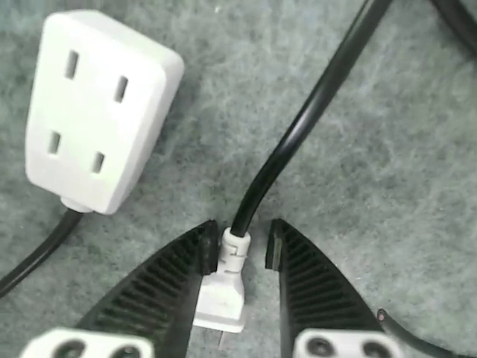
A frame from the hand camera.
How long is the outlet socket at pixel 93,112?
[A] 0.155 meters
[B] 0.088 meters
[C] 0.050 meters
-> C
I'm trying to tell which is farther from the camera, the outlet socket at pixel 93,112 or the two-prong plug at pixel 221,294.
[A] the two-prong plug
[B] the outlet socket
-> A
